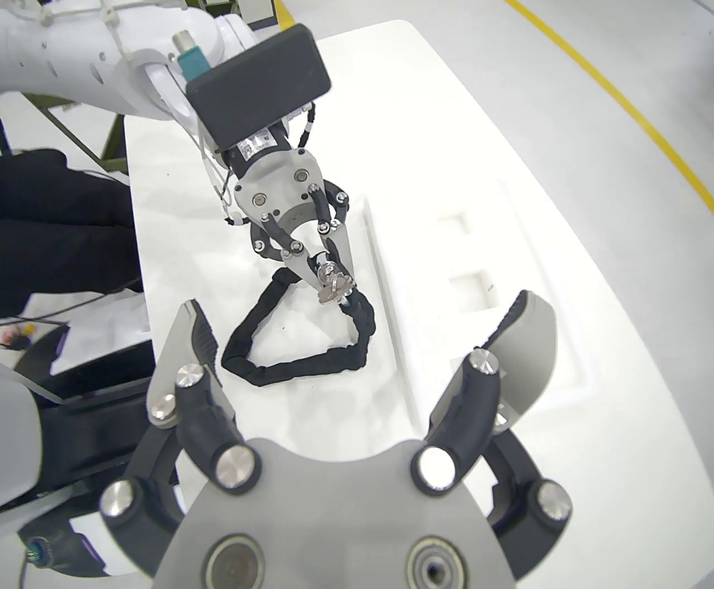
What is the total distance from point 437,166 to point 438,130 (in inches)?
2.90

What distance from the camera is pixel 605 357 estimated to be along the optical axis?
31.2cm

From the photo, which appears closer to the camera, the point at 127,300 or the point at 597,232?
the point at 127,300

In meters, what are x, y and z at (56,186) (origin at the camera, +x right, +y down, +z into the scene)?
(-0.632, -0.221, 0.542)

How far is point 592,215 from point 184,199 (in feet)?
4.791

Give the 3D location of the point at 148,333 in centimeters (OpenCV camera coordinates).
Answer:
(-44.4, 10.6, 59.5)

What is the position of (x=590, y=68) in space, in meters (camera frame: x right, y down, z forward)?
(1.411, -1.254, 1.331)

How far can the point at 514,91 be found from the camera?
1281mm

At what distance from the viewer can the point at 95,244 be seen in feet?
1.809

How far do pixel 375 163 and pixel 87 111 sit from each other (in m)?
1.739

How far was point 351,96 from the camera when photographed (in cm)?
45.3

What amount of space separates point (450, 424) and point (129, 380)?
0.901 meters

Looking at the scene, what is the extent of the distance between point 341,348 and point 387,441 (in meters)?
0.120

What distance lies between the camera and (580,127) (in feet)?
3.933

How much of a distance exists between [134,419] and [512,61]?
2239 mm

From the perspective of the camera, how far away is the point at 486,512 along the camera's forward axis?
279 millimetres

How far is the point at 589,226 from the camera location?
1.034 meters

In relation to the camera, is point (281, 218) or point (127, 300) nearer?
point (281, 218)

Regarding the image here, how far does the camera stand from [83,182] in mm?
565

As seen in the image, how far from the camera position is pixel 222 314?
360mm

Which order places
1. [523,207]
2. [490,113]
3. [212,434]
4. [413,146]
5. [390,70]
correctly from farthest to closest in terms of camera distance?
[490,113]
[390,70]
[413,146]
[523,207]
[212,434]

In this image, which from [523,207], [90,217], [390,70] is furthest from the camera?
[90,217]

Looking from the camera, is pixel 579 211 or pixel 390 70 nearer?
pixel 390 70
